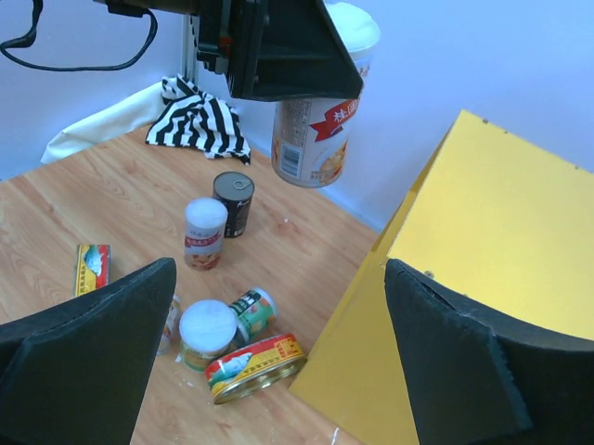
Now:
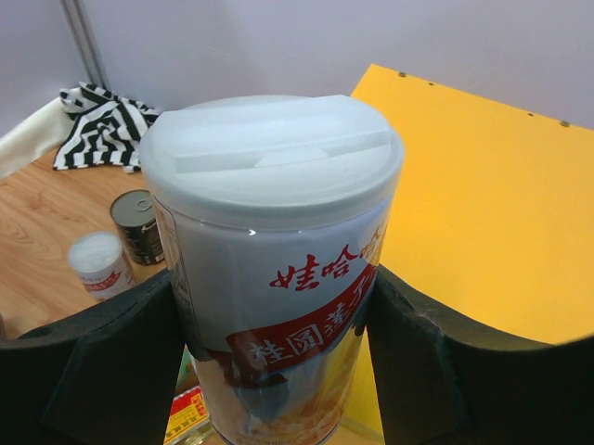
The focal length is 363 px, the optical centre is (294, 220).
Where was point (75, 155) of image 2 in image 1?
[166, 134]
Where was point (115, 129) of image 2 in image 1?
[204, 119]
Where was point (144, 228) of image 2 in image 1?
[239, 203]
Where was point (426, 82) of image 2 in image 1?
[502, 131]
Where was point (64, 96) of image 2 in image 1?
[165, 83]
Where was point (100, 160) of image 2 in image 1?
[187, 143]
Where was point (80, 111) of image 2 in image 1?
[173, 98]
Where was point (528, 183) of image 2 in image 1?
[577, 211]
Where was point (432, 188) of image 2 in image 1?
[514, 201]
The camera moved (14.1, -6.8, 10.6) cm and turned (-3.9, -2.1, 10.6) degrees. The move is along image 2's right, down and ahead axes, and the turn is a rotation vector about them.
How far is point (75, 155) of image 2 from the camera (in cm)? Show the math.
Match in image 1: (166, 134)
Lens distortion: small
Corrected for the turn = (166, 134) rotated by (3.9, 2.1, -10.6) degrees = (163, 133)
Parallax in x = 163 - 75 = 88 px
Pixels from centre = 163 - 294 = -131 px
Depth = (focal length × move right - pixels from centre × move ahead) / parallax = (363 × 14.1 - (-131) × 10.6) / 88 = (5118.3 - (-1388.6)) / 88 = 6506.9 / 88 = 73.9 cm
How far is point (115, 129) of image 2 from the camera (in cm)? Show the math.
Match in image 1: (204, 119)
Lens distortion: small
Corrected for the turn = (204, 119) rotated by (3.9, 2.1, -10.6) degrees = (197, 110)
Parallax in x = 197 - 115 = 82 px
Pixels from centre = 197 - 294 = -97 px
Depth = (focal length × move right - pixels from centre × move ahead) / parallax = (363 × 14.1 - (-97) × 10.6) / 82 = (5118.3 - (-1028.2)) / 82 = 6146.5 / 82 = 75.0 cm
